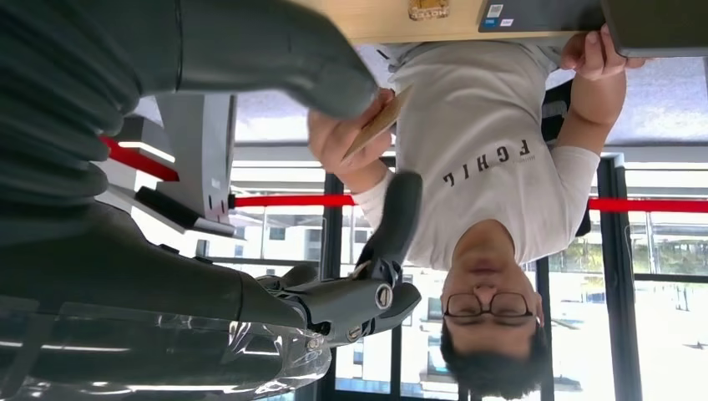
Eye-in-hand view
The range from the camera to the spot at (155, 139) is 2.98 m.
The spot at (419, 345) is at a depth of 3.15 m.
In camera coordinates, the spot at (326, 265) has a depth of 3.84 m.
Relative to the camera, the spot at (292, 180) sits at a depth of 4.09 m.
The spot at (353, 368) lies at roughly 3.15 m from the camera.
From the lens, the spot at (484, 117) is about 0.77 m away.
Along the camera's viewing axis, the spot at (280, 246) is 3.90 m out.
